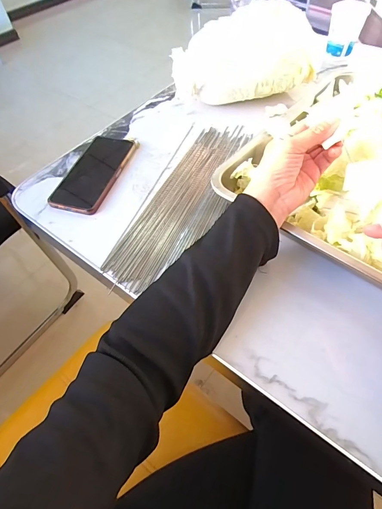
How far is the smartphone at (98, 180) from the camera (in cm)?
49.9
